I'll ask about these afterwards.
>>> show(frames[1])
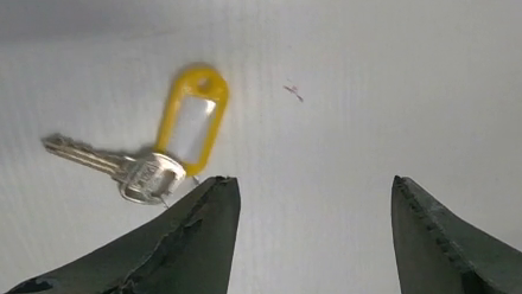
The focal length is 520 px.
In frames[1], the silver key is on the left.
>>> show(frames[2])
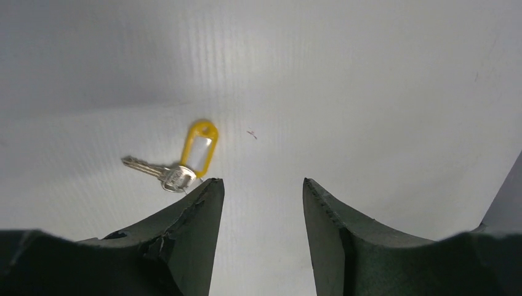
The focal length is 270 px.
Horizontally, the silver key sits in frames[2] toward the left.
